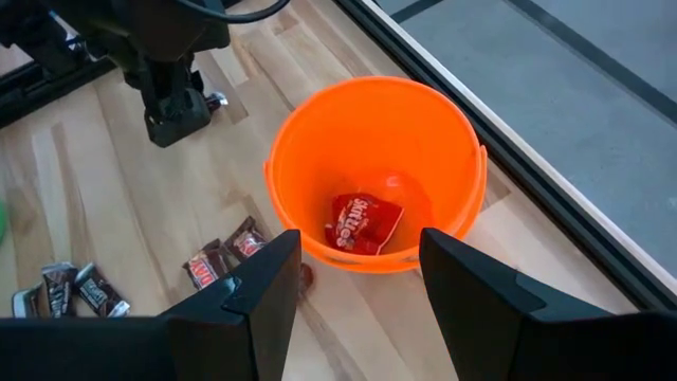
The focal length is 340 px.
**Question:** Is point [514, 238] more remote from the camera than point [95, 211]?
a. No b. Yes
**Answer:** a.

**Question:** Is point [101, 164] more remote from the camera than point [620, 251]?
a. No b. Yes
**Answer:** b.

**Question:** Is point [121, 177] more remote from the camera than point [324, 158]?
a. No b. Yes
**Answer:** b.

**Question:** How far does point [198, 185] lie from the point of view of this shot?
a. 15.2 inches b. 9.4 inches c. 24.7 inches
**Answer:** a.

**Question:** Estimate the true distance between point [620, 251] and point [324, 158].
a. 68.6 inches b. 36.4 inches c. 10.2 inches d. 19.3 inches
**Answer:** c.

